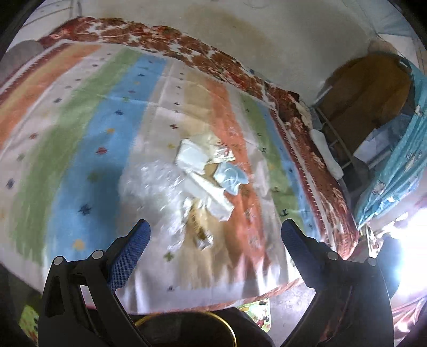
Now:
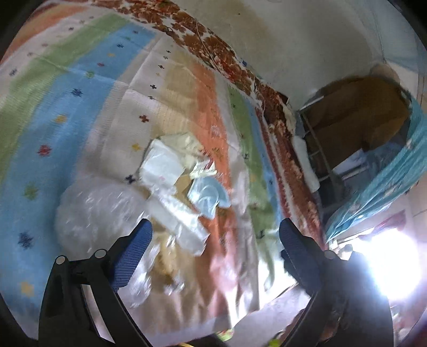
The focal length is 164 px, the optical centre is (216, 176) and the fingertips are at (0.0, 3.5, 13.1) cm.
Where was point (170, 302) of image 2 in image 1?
[202, 258]
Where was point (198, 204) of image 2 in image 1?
[223, 184]
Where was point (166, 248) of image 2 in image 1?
[197, 209]
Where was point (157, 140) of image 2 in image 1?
[186, 139]
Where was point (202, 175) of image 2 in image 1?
[223, 161]
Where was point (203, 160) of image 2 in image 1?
[221, 147]
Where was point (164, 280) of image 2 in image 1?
[197, 234]
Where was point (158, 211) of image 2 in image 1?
[191, 186]
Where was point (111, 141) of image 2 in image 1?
[152, 143]
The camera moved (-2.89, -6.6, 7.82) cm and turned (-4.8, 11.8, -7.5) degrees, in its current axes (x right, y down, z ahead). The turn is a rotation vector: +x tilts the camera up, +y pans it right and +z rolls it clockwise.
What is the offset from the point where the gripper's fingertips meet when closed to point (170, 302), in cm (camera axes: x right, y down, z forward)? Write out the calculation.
In image 1: (202, 258)
Lens distortion: too large to triangulate
Depth by eye ≈ 17.5 cm
Right of the camera ≈ -6.4 cm
Down from the camera ≈ 17.8 cm
From the fingertips = (right, down, depth) − fingertips = (-6.4, 17.8, 17.5) − (0.0, 3.5, 13.1) = (-6.4, 14.3, 4.4) cm
Between the fingers? no
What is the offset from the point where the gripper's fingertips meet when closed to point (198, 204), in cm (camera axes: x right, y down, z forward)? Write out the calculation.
In image 1: (223, 184)
Lens distortion: small
Without the rotation = (223, 184) rotated by (4.8, -11.8, 7.5) degrees = (189, 169)
Disparity in y = 169 − 204 = -35 px
Pixels from centre = 169 − 176 = -7 px
Depth = (focal length × move down − pixels from centre × move ahead) / disparity = (164 × (-6.6) − (-7) × 7.82) / (-35) = (-1082.4 − (-54.74)) / (-35) = -1027.66 / (-35) = 29.4 cm
Right of the camera ≈ -3.3 cm
Down from the camera ≈ 5.2 cm
From the fingertips = (right, down, depth) − fingertips = (-3.3, 5.2, 29.4) − (0.0, 3.5, 13.1) = (-3.3, 1.7, 16.3) cm
Between the fingers? no
